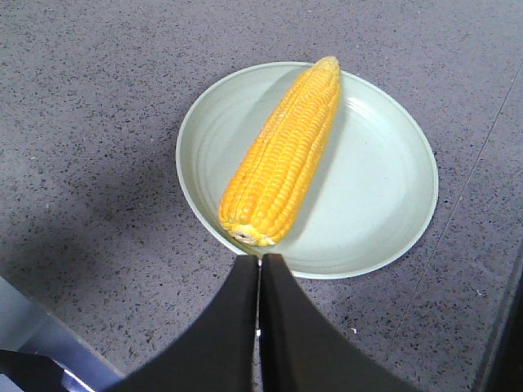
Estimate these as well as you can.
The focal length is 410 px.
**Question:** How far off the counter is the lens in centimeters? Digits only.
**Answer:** 26.9

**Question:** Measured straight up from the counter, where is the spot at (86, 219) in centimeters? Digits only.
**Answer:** 0.0

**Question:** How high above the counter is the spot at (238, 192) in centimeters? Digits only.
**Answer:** 4.2

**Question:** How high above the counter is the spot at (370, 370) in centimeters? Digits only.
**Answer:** 19.8

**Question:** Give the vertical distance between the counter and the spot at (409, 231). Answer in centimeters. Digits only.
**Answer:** 2.4

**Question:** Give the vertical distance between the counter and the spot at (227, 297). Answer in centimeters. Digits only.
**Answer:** 17.5

